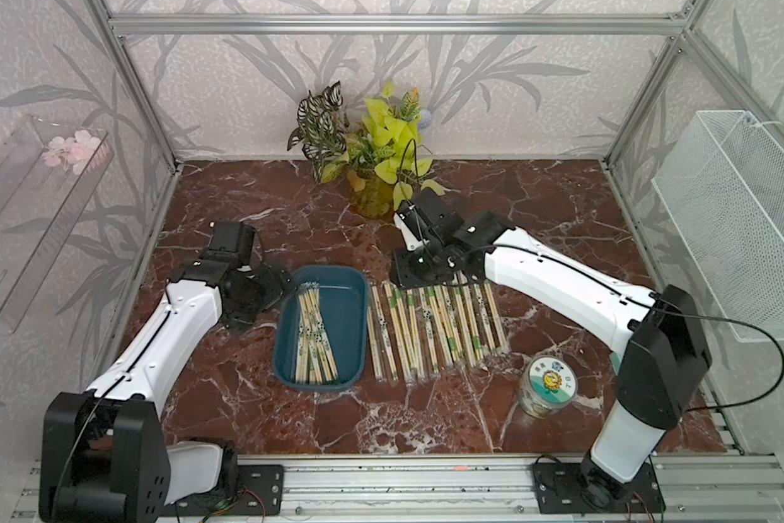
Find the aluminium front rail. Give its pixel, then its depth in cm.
(698, 489), 76.4 cm
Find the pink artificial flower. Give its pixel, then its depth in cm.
(82, 152), 77.3 cm
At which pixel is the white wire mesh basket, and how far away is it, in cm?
(778, 272), 62.6 cm
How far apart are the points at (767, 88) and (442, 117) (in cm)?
63.0
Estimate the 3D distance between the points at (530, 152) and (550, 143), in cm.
5.5
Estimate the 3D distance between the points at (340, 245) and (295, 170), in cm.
26.4
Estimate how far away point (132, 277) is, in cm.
106.7
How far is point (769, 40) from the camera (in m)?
0.793
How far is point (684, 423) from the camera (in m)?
0.814
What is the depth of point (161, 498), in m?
0.450
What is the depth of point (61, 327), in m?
0.849
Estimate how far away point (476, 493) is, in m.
0.760
